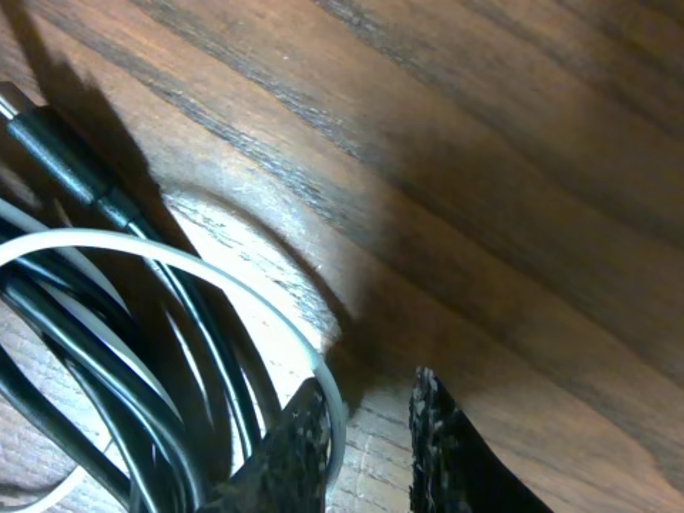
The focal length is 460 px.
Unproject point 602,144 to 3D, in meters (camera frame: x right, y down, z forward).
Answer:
(0.049, -0.021, 0.084)

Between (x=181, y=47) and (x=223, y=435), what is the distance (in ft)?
0.273

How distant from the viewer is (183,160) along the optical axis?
0.093 meters

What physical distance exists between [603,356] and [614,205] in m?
0.032

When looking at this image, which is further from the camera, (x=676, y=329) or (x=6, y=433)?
(x=6, y=433)

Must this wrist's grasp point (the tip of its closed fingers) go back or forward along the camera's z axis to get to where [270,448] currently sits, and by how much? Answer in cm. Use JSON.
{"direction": "back", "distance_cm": 2.8}

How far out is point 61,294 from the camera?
0.304 ft

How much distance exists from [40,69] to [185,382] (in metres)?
0.070

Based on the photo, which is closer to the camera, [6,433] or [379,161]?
[379,161]

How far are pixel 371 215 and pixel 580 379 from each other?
58mm

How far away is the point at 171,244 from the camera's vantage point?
3.87 inches

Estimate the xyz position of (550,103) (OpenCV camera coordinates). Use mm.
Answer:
(39, -28, 83)

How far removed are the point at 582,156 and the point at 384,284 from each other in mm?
46

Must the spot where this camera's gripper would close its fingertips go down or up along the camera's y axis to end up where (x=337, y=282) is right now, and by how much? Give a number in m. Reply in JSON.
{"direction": "up", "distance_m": 0.029}

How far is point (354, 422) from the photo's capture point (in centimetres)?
10.6

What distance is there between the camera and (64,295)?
9.3 cm

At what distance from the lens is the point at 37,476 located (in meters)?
0.120

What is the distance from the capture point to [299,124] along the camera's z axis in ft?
0.292

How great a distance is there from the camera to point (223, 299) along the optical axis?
9.9 cm

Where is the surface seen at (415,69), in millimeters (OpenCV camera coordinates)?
(14, -34, 84)

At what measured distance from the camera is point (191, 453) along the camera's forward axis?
0.326 feet

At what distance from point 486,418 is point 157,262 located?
3.07 inches

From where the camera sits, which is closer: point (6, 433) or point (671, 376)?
point (671, 376)

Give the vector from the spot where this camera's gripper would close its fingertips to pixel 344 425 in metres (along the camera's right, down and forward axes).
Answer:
(-0.003, 0.003, 0.008)

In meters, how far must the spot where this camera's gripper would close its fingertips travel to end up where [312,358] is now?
0.017
